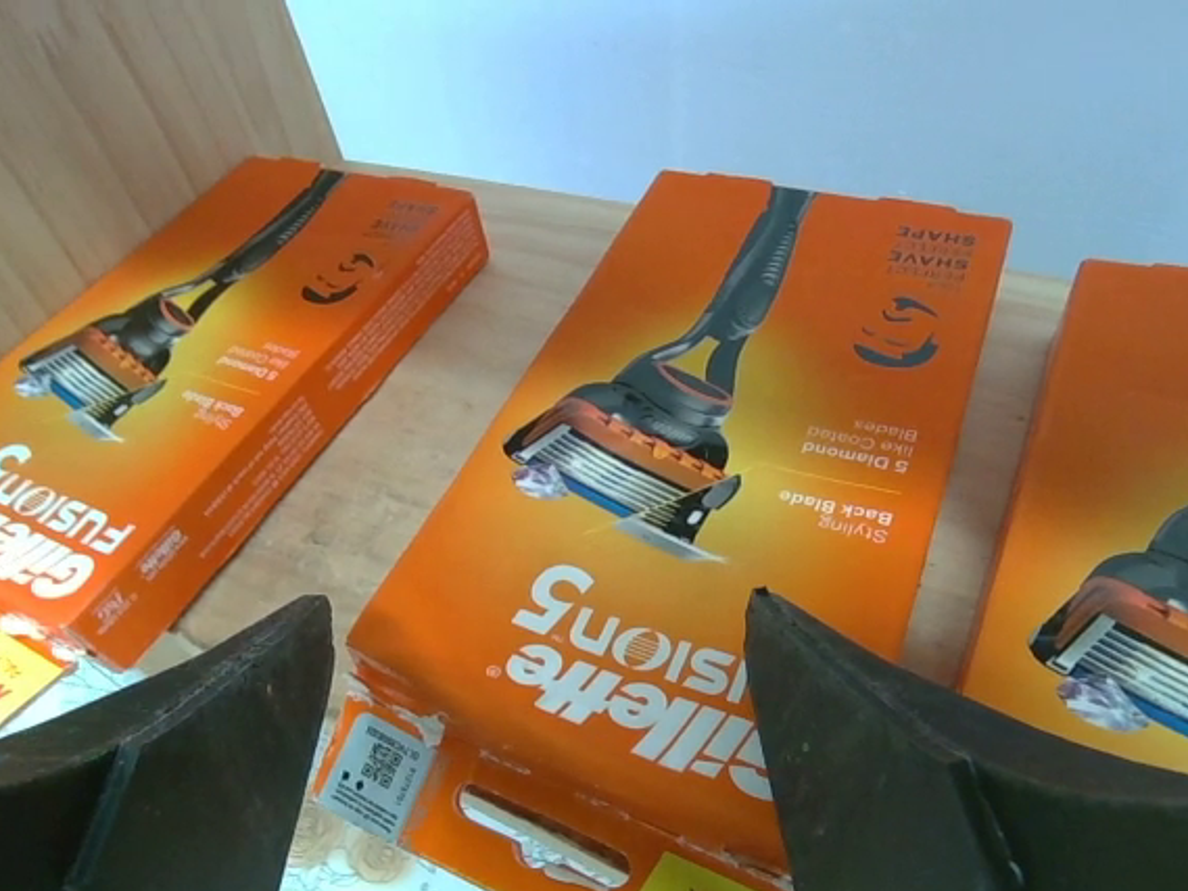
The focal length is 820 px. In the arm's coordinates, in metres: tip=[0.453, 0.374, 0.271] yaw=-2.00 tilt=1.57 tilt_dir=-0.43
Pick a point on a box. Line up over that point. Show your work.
Box: pixel (1095, 635)
Going straight down, the gripper lands at: (550, 653)
Gap right in the image: about 0.098 m
Gap up in the image: about -0.006 m, after correcting for the viewing angle (in raw pixels, the point is above the landing spot)
Image right, in the arm's axes = (cos(yaw), sin(yaw)) = (cos(-2.00), sin(-2.00)) = (-0.416, -0.909)
Image up, in the arm's axes = (-sin(yaw), cos(yaw)) = (0.909, -0.416)
Move = gap right * image right + gap up * image up = 0.098 * (-0.416, -0.909) + (-0.006) * (0.909, -0.416) = (-0.046, -0.087) m
New position = tip + move = (0.453, 0.374) + (-0.046, -0.087) = (0.407, 0.287) m
Length of the move = sqrt((-0.046)^2 + (-0.087)^2) = 0.098 m
Lined up before the move (within 0.02 m)? 0.098 >= 0.02, so no
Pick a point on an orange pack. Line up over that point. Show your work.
Orange pack: pixel (733, 422)
Going straight down, the gripper lands at: (550, 653)
Gap right in the image: about 0.043 m
Gap up in the image: about 0.055 m
Image right, in the arm's axes = (cos(yaw), sin(yaw)) = (cos(-2.00), sin(-2.00)) = (-0.416, -0.909)
Image up, in the arm's axes = (-sin(yaw), cos(yaw)) = (0.909, -0.416)
Move = gap right * image right + gap up * image up = 0.043 * (-0.416, -0.909) + 0.055 * (0.909, -0.416) = (0.032, -0.062) m
New position = tip + move = (0.453, 0.374) + (0.032, -0.062) = (0.485, 0.312) m
Length of the move = sqrt(0.032^2 + (-0.062)^2) = 0.070 m
Lined up before the move (within 0.02 m)? 0.070 >= 0.02, so no
